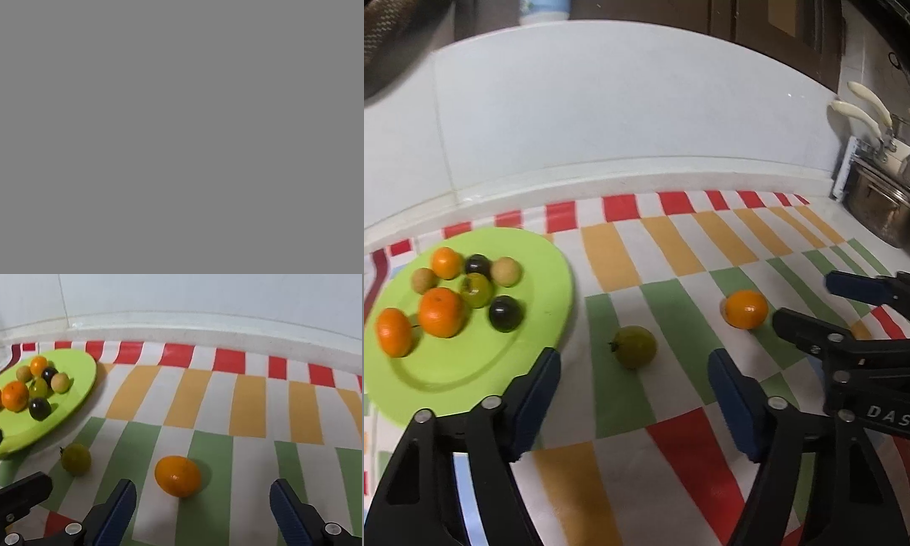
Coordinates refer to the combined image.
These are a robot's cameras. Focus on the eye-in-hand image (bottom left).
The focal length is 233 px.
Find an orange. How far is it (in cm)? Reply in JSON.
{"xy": [178, 475], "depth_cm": 16.1}
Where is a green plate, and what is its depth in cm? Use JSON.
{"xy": [79, 382], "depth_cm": 25.9}
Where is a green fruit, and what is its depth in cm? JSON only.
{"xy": [76, 458], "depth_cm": 17.2}
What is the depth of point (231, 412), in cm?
24.5
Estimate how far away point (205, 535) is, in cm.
15.1
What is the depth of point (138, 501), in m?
0.168
